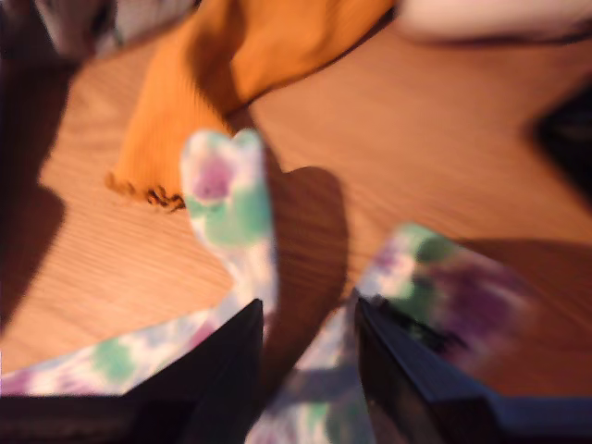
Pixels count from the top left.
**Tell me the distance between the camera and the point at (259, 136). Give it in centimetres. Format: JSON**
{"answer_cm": 24.0}

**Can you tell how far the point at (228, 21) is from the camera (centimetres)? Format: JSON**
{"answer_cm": 23.3}

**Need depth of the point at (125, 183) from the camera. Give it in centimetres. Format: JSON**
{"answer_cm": 21.1}

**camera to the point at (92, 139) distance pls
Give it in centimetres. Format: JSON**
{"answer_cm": 24.3}

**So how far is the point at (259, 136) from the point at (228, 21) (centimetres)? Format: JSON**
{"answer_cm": 6.4}

